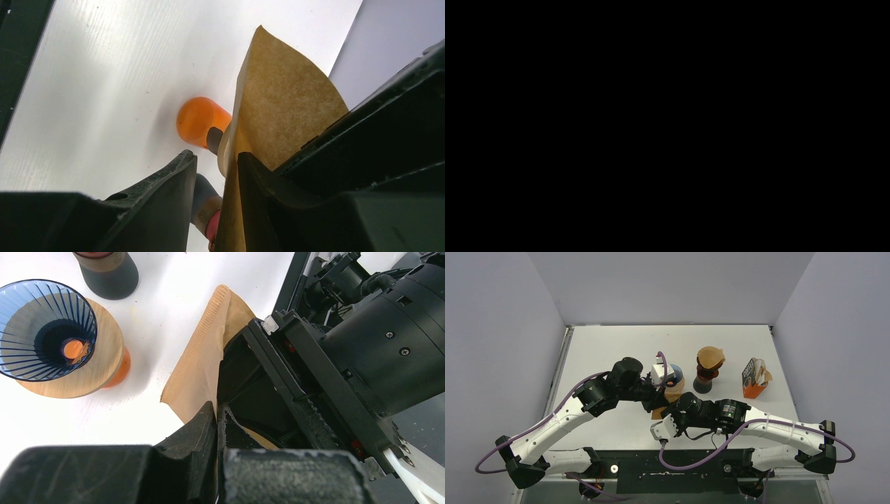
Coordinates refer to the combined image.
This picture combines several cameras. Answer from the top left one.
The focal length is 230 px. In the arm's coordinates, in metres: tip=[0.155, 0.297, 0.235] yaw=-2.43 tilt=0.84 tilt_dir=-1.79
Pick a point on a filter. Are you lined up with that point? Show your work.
Filter: pixel (286, 99)
Where the gripper would land, going straight down: (107, 87)
Offset right in the image ≈ 0.018 m
Offset up in the image ≈ 0.041 m (as if seen from straight overhead; perspective puts the point's pixel below the landing spot)
Image right, in the arm's axes = (cos(yaw), sin(yaw)) = (cos(-2.43), sin(-2.43)) = (-0.757, -0.653)
Image up, in the arm's axes = (-sin(yaw), cos(yaw)) = (0.653, -0.757)
Move = offset right * image right + offset up * image up = 0.018 * (-0.757, -0.653) + 0.041 * (0.653, -0.757) = (0.013, -0.043) m
Target = tip + move = (0.155, 0.297) + (0.013, -0.043) = (0.168, 0.254) m
Length of the move = sqrt(0.013^2 + (-0.043)^2) = 0.045 m
Lined up (within 0.02 m)? 0.045 >= 0.02, so no
